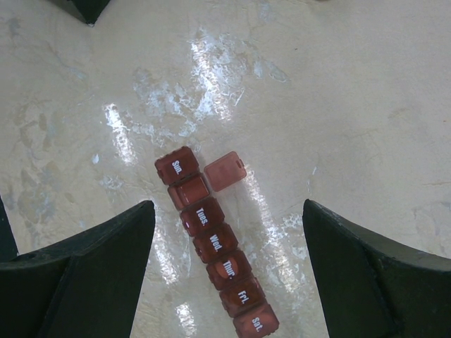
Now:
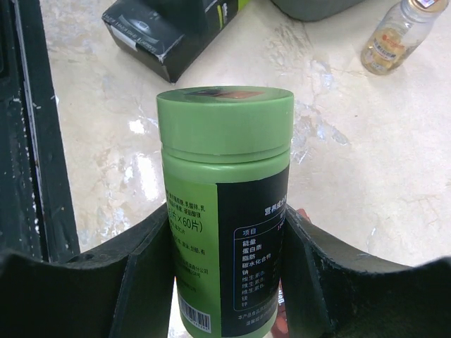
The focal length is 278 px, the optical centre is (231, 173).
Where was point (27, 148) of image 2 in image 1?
out of view
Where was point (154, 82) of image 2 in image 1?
[69, 23]
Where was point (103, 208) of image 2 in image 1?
[28, 170]
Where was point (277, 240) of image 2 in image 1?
on the gripper
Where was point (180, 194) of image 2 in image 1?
moved
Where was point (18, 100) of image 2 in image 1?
out of view
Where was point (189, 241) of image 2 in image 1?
moved
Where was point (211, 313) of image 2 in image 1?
moved
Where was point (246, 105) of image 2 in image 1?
moved
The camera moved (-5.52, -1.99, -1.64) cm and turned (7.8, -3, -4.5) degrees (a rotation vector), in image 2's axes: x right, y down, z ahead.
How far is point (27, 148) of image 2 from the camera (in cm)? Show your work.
Same point in image 1: out of view, so can't triangulate
Depth by eye ≈ 34.0 cm
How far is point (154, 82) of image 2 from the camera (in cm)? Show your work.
Same point in image 1: (69, 23)
Lens distortion: small
Corrected for the turn = (69, 23) rotated by (-7.8, 3, 4.5) degrees = (107, 62)
Parallax in x = 107 − 154 = -47 px
Pixels from centre = 107 − 231 = -124 px
Depth = (focal length × move right − pixels from centre × move ahead) / parallax = (278 × (-5.52) − (-124) × (-1.64)) / (-47) = (-1534.56 − 203.36) / (-47) = -1737.92 / (-47) = 37.0 cm
